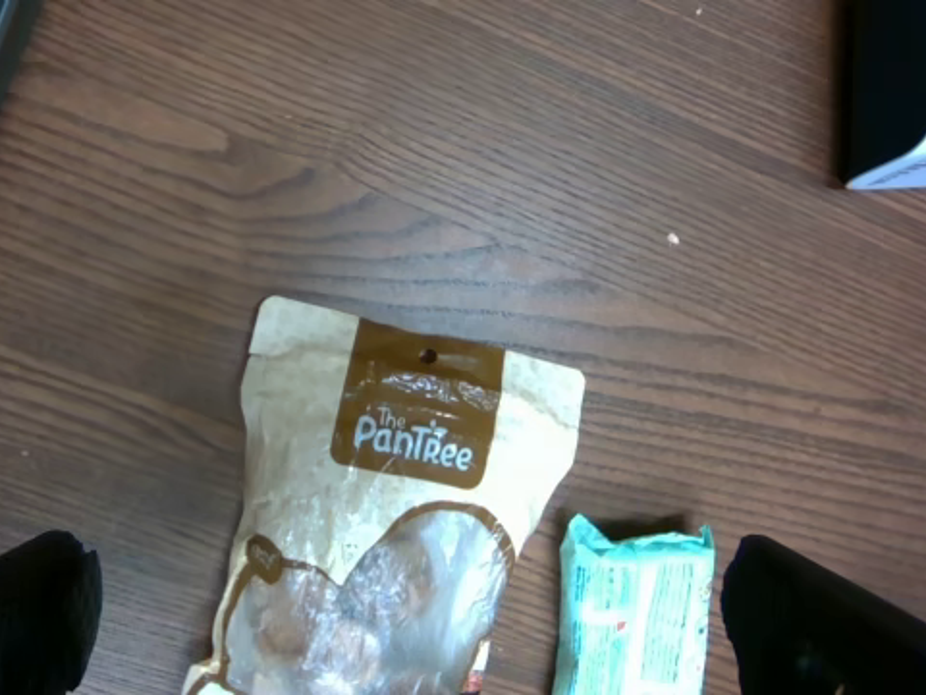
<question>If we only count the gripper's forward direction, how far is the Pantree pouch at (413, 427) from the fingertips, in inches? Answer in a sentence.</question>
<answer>The along-axis distance from the fingertips to the Pantree pouch at (413, 427) works out to 6.2 in.</answer>
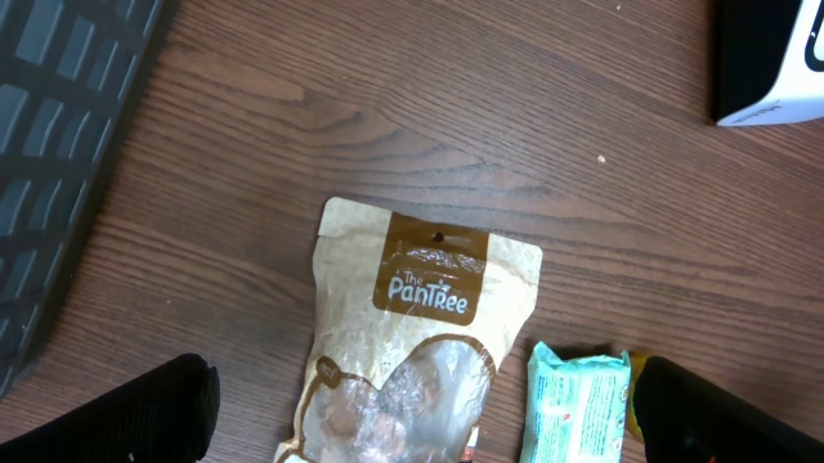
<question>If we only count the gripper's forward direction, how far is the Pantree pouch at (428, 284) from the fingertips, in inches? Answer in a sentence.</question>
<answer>The along-axis distance from the fingertips to the Pantree pouch at (428, 284) works out to 6.2 in.</answer>
